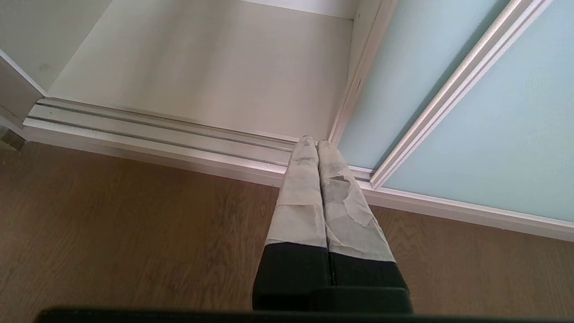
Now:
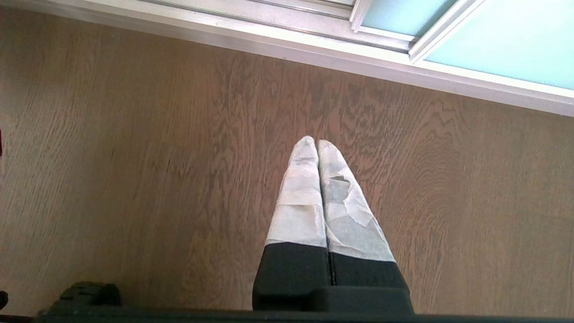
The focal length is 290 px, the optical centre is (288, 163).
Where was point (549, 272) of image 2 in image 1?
out of view
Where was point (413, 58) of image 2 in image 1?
[374, 185]
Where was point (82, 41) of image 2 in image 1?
[107, 171]
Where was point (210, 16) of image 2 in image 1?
[215, 154]
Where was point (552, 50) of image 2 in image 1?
[470, 181]
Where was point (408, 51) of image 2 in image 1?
[369, 180]
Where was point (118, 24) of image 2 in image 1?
[139, 158]
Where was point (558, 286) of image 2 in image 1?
out of view
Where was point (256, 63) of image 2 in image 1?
[249, 189]
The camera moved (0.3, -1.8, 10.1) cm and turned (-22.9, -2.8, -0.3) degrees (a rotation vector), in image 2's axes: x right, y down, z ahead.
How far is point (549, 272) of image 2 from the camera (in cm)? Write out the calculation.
Same point in image 1: out of view, so can't triangulate
Estimated depth ≈ 58.7 cm
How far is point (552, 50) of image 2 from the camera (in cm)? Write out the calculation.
Same point in image 1: (470, 181)
Lens distortion: small
Corrected for the turn = (470, 181) rotated by (22.9, 2.8, 0.3) degrees = (502, 61)
Disparity in x = 502 - 552 = -50 px
Pixels from centre = 502 - 288 = 214 px
Depth = (focal length × move right - pixels from centre × move ahead) / disparity = (290 × 0.3 - 214 × 10.1) / (-50) = (87 - 2161.4) / (-50) = -2074.4 / (-50) = 41.5 cm
